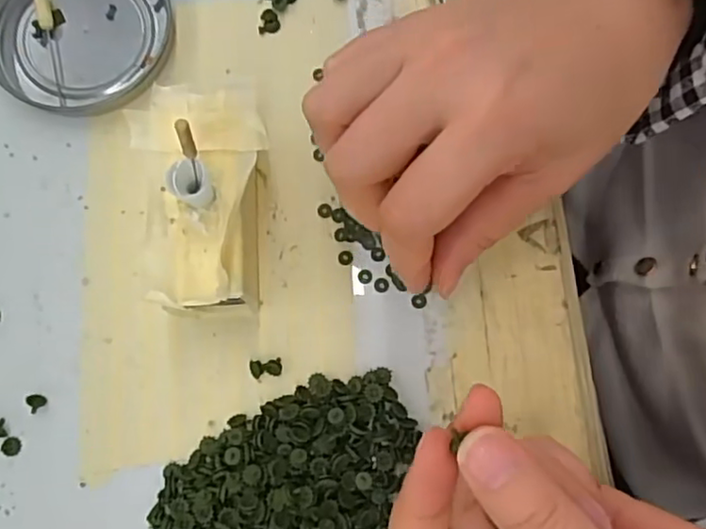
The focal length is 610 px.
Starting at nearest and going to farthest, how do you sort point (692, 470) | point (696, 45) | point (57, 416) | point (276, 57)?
point (696, 45)
point (57, 416)
point (276, 57)
point (692, 470)

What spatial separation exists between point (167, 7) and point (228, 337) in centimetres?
14.9

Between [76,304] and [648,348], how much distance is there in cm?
27.4

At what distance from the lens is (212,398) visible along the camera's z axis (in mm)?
242

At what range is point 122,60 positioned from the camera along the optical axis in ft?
0.891

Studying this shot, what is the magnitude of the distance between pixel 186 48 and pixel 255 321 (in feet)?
0.409

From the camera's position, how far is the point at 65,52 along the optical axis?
0.275 meters

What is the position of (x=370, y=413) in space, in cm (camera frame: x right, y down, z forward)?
(0.7, 5.7, 23.2)

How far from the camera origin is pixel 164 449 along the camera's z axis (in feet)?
0.778

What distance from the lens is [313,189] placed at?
25.9 centimetres

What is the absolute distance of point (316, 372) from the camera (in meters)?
0.243

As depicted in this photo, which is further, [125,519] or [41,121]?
[41,121]

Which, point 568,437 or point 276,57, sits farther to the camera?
point 276,57

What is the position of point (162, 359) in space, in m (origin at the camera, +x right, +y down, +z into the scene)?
(-0.076, 0.038, 0.246)

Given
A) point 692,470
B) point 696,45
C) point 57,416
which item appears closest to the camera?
point 696,45

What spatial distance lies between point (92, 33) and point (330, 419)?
198 millimetres

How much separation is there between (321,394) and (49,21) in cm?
20.2

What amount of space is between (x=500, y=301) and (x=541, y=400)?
42 millimetres

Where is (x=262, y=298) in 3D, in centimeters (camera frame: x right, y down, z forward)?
(-3.7, 1.4, 25.0)

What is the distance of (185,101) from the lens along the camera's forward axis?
23.3cm

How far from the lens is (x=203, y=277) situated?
8.62 inches

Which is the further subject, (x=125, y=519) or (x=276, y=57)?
(x=276, y=57)

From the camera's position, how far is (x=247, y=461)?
22.6 cm
